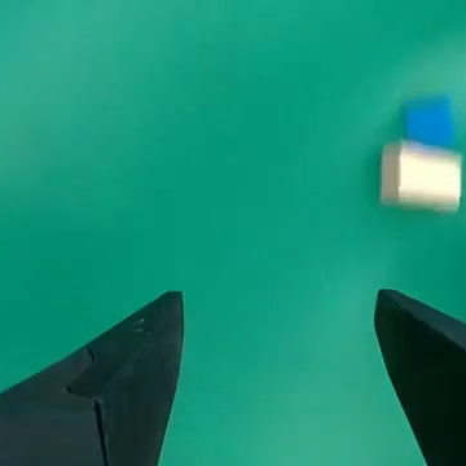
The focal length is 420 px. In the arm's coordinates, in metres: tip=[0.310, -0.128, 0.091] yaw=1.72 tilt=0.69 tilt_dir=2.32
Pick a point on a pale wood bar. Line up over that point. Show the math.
Pale wood bar: at (421, 177)
Spot straight below the gripper: (142, 282)
Error right in the image ≈ 0.172 m
Error up in the image ≈ 0.058 m
Image right, in the arm's axes = (cos(yaw), sin(yaw)) = (cos(1.72), sin(1.72)) = (-0.149, 0.989)
Image up, in the arm's axes = (-sin(yaw), cos(yaw)) = (-0.989, -0.149)
Move = error right × image right + error up × image up = 0.172 × (-0.149, 0.989) + 0.058 × (-0.989, -0.149) = (-0.083, 0.161) m
Goal = tip + move = (0.310, -0.128) + (-0.083, 0.161) = (0.227, 0.033) m
Distance to move = √((-0.083)² + 0.161²) = 0.181 m
Lined up already (within 0.02 m)? 0.181 ≥ 0.02, so no
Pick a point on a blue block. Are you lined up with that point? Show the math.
Blue block: at (427, 119)
Spot straight below the gripper: (142, 282)
Error right in the image ≈ 0.188 m
Error up in the image ≈ 0.099 m
Image right, in the arm's axes = (cos(yaw), sin(yaw)) = (cos(1.72), sin(1.72)) = (-0.149, 0.989)
Image up, in the arm's axes = (-sin(yaw), cos(yaw)) = (-0.989, -0.149)
Move = error right × image right + error up × image up = 0.188 × (-0.149, 0.989) + 0.099 × (-0.989, -0.149) = (-0.126, 0.171) m
Goal = tip + move = (0.310, -0.128) + (-0.126, 0.171) = (0.184, 0.043) m
Distance to move = √((-0.126)² + 0.171²) = 0.212 m
Lined up (within 0.02 m)? 0.212 ≥ 0.02, so no
